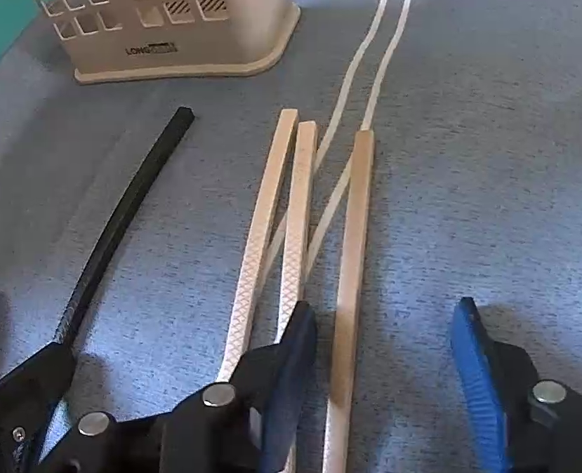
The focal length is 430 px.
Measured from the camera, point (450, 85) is 6.3 in away.
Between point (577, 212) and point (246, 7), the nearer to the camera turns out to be point (577, 212).
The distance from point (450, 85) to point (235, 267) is 4.4 in.
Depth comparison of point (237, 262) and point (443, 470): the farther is point (237, 262).
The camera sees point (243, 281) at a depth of 5.6 in.
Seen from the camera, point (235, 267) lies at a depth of 5.8 in.
